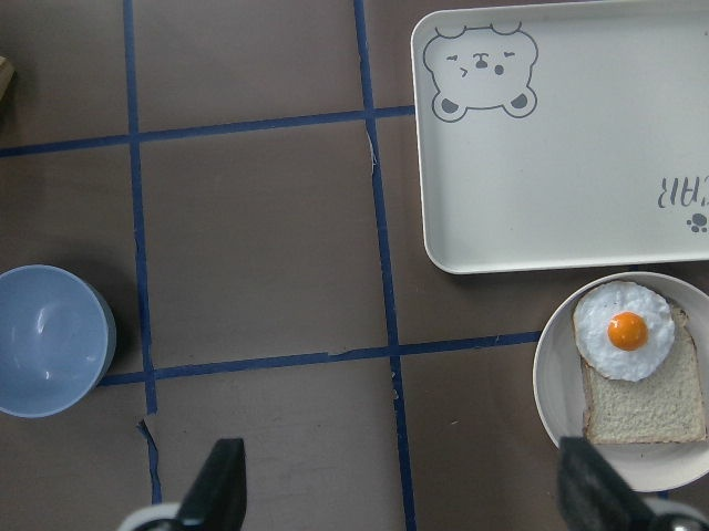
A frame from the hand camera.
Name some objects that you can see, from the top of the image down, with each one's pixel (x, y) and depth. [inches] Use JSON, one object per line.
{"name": "white rectangular tray", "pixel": [563, 135], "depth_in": 20.0}
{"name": "fried egg", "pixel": [625, 331], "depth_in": 18.0}
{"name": "blue bowl", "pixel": [58, 333], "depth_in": 19.7}
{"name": "white plate", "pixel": [559, 399], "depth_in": 19.0}
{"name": "bread slice", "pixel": [665, 406], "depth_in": 18.5}

